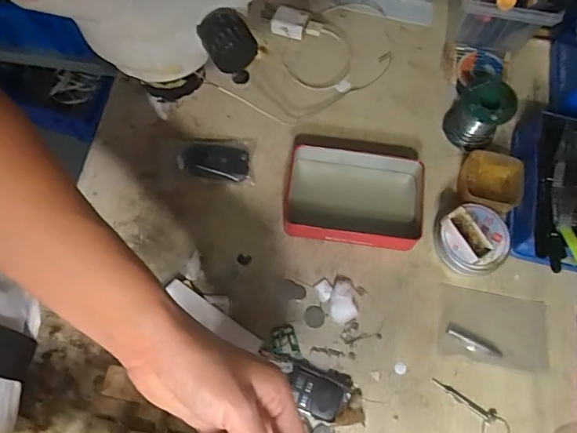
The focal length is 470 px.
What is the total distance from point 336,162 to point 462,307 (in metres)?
0.184

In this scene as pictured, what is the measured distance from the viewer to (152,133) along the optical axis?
488 mm

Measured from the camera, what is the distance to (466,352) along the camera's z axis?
425 mm

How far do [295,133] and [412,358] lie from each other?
0.250m

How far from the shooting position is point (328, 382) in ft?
1.343

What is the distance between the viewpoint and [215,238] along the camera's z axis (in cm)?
46.0

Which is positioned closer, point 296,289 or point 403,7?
point 296,289

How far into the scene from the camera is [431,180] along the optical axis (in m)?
0.479

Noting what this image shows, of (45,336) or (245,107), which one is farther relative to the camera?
(245,107)

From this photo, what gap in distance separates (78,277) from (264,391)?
12.3 centimetres

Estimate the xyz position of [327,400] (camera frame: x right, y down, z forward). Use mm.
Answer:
(33, 156, 401)

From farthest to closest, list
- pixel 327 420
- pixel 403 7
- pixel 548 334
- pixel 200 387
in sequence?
pixel 403 7
pixel 548 334
pixel 327 420
pixel 200 387

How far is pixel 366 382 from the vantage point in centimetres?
41.7

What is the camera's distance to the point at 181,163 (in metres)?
0.465

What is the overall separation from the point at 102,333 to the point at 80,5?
0.575 ft

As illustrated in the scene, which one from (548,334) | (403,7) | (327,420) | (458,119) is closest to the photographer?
(327,420)

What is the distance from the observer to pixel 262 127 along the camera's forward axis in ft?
1.628

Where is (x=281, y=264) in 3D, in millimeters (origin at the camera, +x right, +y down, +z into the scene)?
(-7, 46, 453)

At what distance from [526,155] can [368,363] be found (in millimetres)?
250

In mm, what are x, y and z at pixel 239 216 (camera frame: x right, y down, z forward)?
(-48, 0, 466)

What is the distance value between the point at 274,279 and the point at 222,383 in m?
0.200

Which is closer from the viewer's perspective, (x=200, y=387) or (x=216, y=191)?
(x=200, y=387)

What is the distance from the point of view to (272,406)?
0.282 meters
